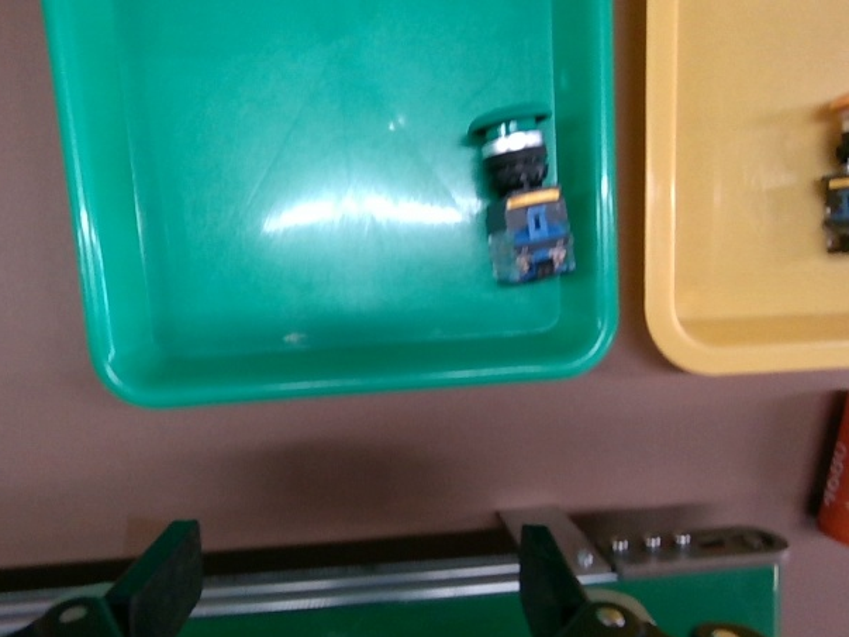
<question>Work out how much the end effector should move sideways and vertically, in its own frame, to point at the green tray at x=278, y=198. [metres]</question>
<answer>0.050 metres to the left; 0.118 metres up</answer>
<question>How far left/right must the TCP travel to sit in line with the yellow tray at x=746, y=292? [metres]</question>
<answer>0.196 metres to the right</answer>
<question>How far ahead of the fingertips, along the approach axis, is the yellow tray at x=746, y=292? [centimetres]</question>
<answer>13.2 centimetres</answer>
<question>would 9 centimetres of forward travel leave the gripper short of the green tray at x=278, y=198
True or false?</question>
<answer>true</answer>
